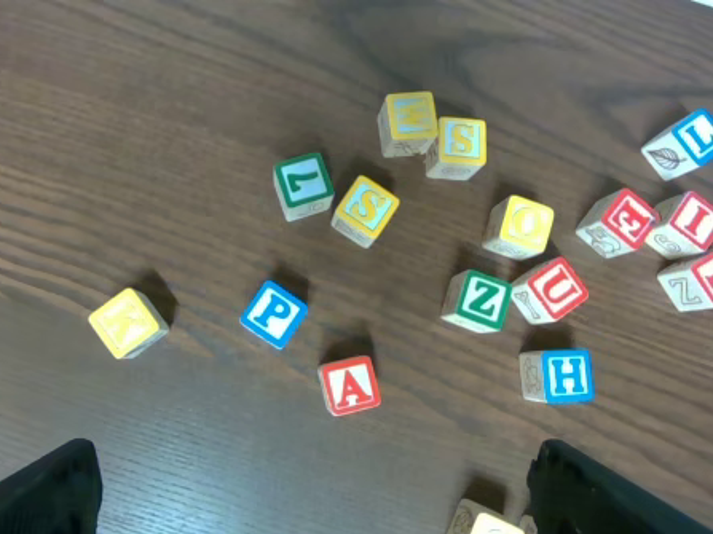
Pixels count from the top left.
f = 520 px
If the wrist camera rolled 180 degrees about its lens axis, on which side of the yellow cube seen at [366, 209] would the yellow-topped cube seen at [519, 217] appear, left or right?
left
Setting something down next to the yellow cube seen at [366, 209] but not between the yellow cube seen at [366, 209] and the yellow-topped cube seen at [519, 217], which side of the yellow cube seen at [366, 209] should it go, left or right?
left
